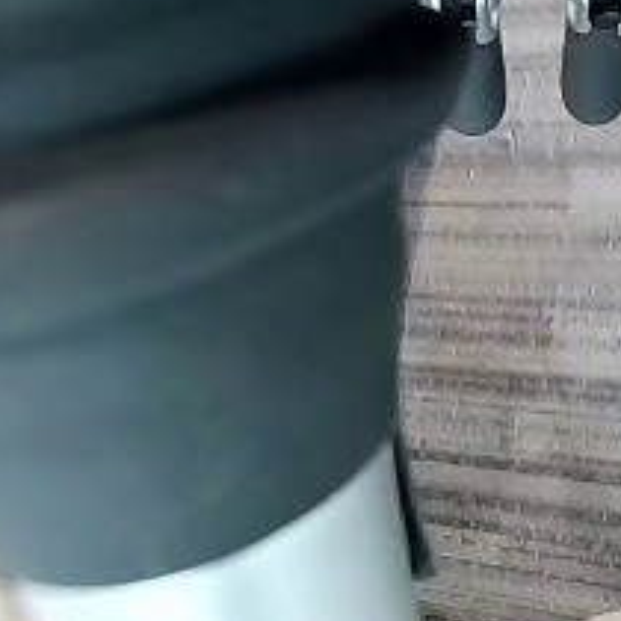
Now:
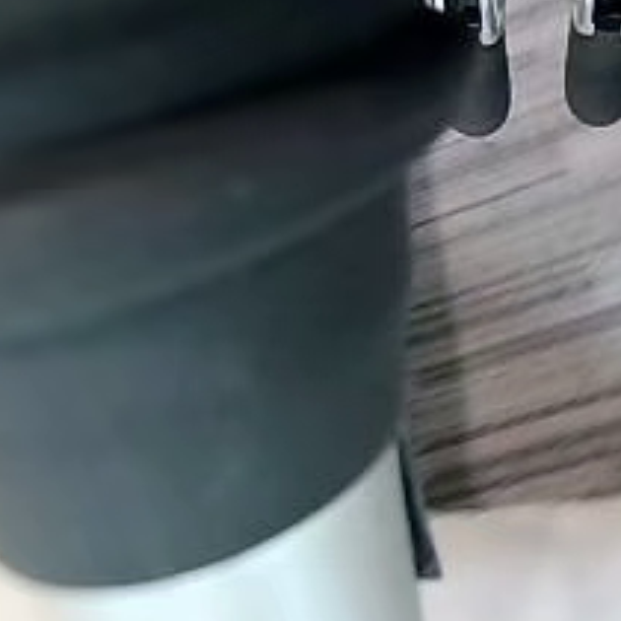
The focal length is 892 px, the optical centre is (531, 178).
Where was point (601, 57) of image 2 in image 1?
on the gripper
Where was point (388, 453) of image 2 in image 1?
on the gripper
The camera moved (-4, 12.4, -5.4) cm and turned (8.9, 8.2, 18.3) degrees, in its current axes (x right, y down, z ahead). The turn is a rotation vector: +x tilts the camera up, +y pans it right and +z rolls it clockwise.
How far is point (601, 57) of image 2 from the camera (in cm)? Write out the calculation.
Same point in image 1: it moves with the camera, so can't triangulate
Depth by eye ≈ 19.0 cm
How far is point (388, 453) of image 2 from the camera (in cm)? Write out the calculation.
Same point in image 1: it moves with the camera, so can't triangulate
Depth by eye ≈ 7.2 cm
